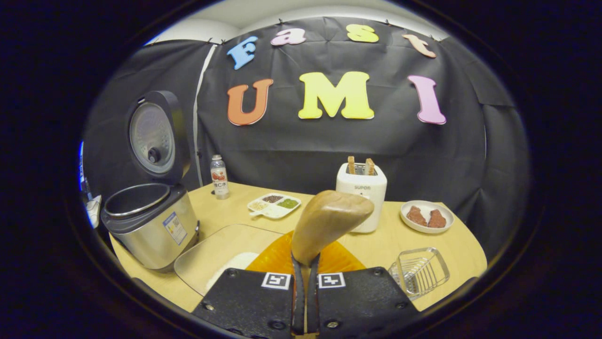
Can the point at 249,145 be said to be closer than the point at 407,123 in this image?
No

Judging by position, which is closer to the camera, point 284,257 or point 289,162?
point 284,257

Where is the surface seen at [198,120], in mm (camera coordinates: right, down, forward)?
(-763, -427, 848)

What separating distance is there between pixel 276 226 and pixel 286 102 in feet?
2.106

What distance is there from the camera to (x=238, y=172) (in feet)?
2.751

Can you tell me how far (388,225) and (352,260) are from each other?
378 millimetres

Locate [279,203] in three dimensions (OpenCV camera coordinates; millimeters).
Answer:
(-88, 128, 536)

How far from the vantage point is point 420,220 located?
0.343 meters

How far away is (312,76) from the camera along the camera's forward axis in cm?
63.3

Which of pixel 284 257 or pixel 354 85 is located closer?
pixel 284 257

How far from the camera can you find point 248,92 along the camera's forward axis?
0.743 meters

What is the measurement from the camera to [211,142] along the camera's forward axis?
885mm

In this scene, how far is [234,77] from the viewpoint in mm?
745

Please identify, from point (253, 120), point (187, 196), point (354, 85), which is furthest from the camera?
point (253, 120)

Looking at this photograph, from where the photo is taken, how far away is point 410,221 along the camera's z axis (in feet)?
1.094

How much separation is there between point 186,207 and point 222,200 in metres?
0.321

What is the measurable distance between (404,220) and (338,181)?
10.30 inches

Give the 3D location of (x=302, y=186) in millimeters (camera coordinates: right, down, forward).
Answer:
(-6, 79, 741)

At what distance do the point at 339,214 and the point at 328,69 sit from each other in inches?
32.46

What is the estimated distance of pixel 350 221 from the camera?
0.241 ft

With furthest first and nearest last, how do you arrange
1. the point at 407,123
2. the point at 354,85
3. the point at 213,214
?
1. the point at 354,85
2. the point at 407,123
3. the point at 213,214

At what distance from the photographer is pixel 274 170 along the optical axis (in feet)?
2.517

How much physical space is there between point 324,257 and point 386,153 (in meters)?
0.628
